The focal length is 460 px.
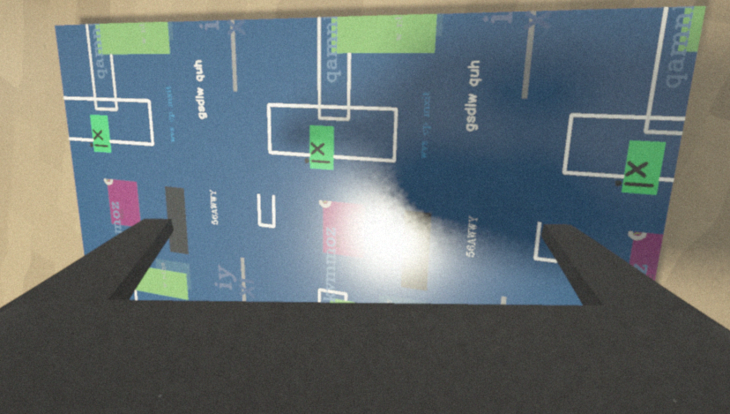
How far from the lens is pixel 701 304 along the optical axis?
6.24 inches

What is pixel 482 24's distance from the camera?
0.489ft

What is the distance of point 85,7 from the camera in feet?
0.69

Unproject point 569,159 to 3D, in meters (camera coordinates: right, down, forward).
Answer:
(0.066, -0.015, 0.150)

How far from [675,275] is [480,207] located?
0.07 m

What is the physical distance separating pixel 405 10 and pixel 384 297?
0.353 ft

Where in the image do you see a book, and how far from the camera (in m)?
[379,148], 0.169 m

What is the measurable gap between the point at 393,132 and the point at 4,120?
0.21 m

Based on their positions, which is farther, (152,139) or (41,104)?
(41,104)

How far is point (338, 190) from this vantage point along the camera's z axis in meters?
0.18

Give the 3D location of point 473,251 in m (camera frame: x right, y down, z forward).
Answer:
(0.039, 0.016, 0.166)

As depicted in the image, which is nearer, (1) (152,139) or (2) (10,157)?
(1) (152,139)

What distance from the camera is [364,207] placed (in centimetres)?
17.6

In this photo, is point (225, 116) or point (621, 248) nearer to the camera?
point (621, 248)

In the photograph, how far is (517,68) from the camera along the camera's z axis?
14.9cm

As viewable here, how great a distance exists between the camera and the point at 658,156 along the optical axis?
14.2 cm

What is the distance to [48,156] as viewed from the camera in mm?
240

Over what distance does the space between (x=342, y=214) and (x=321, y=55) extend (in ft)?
0.19
